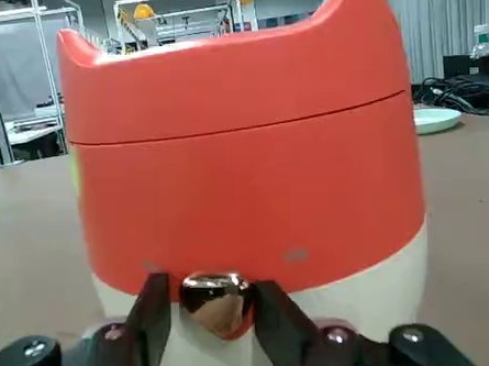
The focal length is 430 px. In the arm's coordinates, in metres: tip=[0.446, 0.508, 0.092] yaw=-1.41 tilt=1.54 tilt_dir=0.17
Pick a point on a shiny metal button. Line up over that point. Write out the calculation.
Shiny metal button: pixel (214, 297)
Spot straight below the gripper: (218, 293)
Gap right in the image ≈ 0.000 m
Gap up in the image ≈ -0.007 m
Image right, in the arm's axes = (cos(yaw), sin(yaw)) = (cos(-1.41), sin(-1.41)) = (0.160, -0.987)
Image up, in the arm's axes = (-sin(yaw), cos(yaw)) = (0.987, 0.160)
Move = gap right × image right + gap up × image up = 0.000 × (0.160, -0.987) + (-0.007) × (0.987, 0.160) = (-0.007, -0.001) m
Goal = tip + move = (0.446, 0.508) + (-0.007, -0.001) = (0.439, 0.507) m
Length of the move = √((-0.007)² + (-0.001)²) = 0.007 m
Lined up to begin with (within 0.02 m)? 0.007 < 0.02, so yes
